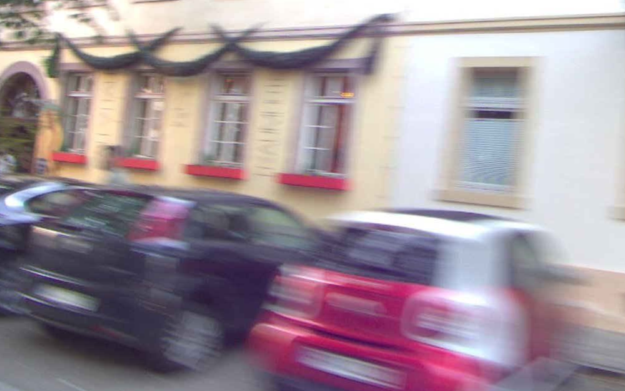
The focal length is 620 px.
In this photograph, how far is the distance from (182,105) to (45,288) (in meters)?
8.53

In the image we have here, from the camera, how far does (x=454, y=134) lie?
32.2 ft

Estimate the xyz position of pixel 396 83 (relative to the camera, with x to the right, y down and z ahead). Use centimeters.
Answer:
(146, -185, 1056)

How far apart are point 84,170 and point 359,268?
40.5 ft

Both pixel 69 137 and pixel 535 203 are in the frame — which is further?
pixel 69 137

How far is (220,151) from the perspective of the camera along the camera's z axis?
13505mm

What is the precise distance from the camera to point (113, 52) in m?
14.9

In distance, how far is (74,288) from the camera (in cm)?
510

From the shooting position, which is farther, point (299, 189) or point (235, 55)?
point (235, 55)

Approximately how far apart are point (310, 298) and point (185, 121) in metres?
9.83

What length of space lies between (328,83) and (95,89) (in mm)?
6061

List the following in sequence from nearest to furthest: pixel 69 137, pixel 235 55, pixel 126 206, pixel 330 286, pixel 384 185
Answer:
pixel 330 286
pixel 126 206
pixel 384 185
pixel 235 55
pixel 69 137

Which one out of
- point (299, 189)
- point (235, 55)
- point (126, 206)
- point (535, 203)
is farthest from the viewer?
point (235, 55)

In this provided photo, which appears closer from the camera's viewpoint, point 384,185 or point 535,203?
point 535,203

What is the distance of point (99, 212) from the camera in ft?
19.1

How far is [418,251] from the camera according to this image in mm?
3987

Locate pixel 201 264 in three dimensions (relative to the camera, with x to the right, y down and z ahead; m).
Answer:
(-0.90, 0.55, 5.26)

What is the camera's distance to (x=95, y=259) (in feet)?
16.7

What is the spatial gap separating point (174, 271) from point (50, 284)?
108 cm

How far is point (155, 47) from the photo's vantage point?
13.9 meters

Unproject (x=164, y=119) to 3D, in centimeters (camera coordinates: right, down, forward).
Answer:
(-310, -154, 1375)

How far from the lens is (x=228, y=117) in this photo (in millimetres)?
13637

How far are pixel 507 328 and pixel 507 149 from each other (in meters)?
6.06
